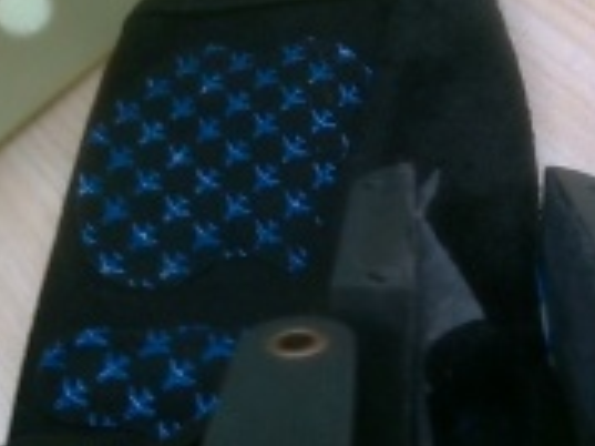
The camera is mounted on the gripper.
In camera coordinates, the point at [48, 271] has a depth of 10.3cm.
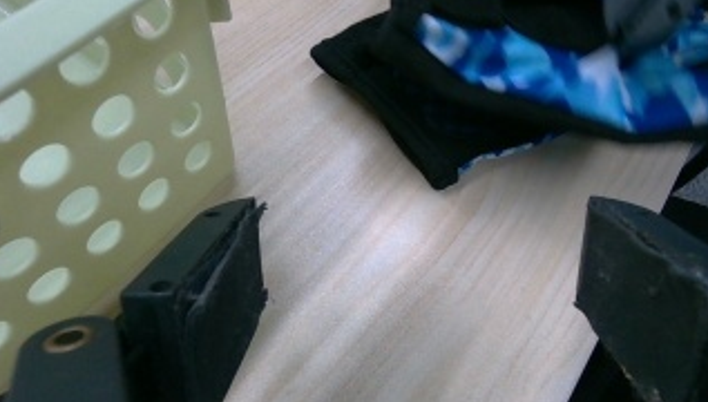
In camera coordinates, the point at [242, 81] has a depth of 17.6cm.
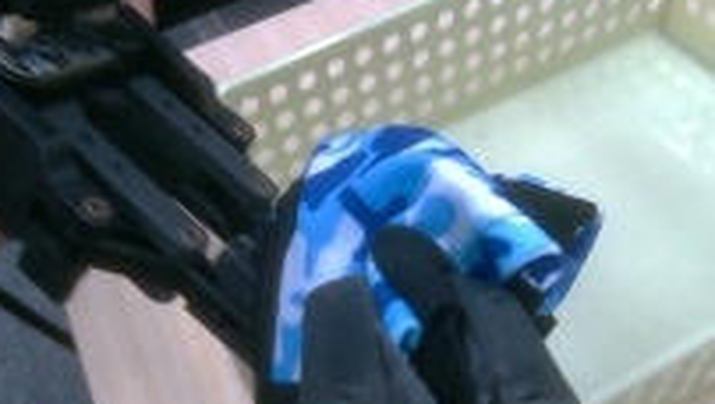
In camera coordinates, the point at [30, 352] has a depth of 109.5cm.
